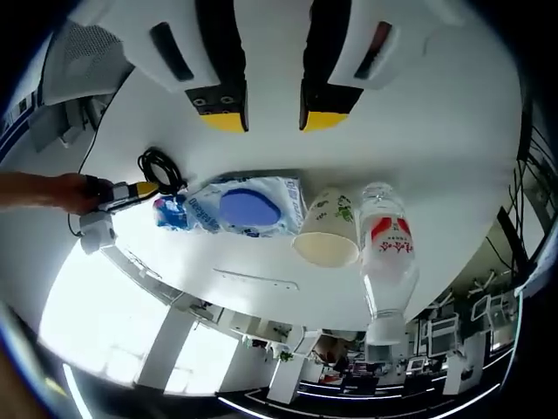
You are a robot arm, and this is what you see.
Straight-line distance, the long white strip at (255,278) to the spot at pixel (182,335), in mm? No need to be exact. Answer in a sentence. The actual distance between the long white strip at (255,278) and the spot at pixel (182,335) is close to 3108 millimetres.
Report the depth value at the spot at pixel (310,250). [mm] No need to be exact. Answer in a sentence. The depth of the spot at pixel (310,250) is 211 millimetres.
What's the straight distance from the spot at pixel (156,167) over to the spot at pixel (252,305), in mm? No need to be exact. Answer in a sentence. The real-world distance between the spot at pixel (156,167) and the spot at pixel (252,305) is approximately 718 millimetres.
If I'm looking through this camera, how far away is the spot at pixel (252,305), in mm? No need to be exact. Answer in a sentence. Seen from the camera, the spot at pixel (252,305) lies at a depth of 776 millimetres.
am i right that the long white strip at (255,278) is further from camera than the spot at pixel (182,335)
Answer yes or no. No
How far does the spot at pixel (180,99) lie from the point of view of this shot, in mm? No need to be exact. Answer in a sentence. The spot at pixel (180,99) appears at a camera distance of 191 millimetres.
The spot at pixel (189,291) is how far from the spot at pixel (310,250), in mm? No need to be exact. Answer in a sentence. Going straight from the spot at pixel (310,250) to the spot at pixel (189,291) covers 1219 millimetres.
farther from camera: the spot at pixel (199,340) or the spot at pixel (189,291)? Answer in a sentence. Of the spot at pixel (199,340) and the spot at pixel (189,291), the one sitting further away is the spot at pixel (199,340).
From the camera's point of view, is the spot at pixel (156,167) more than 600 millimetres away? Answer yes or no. No
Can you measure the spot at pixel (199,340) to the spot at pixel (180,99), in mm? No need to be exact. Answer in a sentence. The real-world distance between the spot at pixel (199,340) and the spot at pixel (180,99) is approximately 4089 millimetres.
